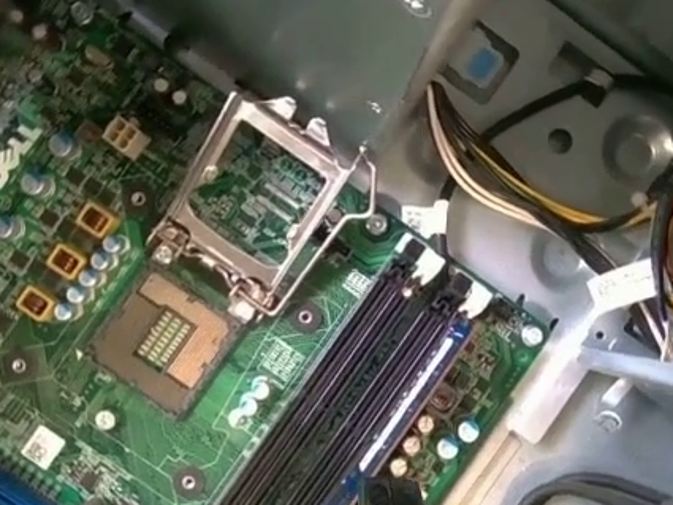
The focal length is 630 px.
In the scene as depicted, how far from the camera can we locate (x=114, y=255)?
9.05 inches

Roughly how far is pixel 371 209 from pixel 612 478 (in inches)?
5.73

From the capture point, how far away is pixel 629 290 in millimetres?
211

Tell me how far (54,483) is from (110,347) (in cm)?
5.5

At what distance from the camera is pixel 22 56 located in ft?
0.767

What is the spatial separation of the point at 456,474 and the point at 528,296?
7.6 cm

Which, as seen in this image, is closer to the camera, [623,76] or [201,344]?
[201,344]

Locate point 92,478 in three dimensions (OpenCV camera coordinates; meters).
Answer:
(-0.090, 0.083, 0.225)

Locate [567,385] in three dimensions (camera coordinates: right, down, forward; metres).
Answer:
(0.090, 0.052, 0.239)

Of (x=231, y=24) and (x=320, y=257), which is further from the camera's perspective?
(x=320, y=257)

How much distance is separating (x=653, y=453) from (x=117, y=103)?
0.251m

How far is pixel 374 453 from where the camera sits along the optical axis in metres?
0.219

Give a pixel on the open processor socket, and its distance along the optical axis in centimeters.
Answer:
(163, 336), 22.9 centimeters

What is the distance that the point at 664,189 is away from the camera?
19.2 centimetres

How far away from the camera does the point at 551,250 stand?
249 millimetres

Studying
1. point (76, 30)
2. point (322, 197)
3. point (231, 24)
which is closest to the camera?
point (231, 24)

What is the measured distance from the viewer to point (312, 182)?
236 millimetres

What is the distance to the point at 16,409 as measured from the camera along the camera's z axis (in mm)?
226
